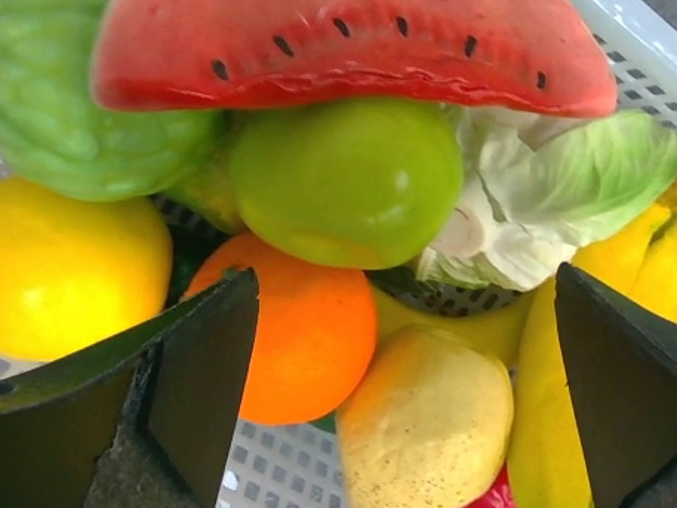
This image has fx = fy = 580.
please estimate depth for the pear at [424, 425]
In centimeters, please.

Around 21.4 centimeters.

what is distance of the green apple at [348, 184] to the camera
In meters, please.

0.164 meters, roughly.

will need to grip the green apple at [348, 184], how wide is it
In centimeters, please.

Roughly 7.1 centimeters.

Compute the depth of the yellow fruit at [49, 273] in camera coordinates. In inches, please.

Maybe 7.8 inches.

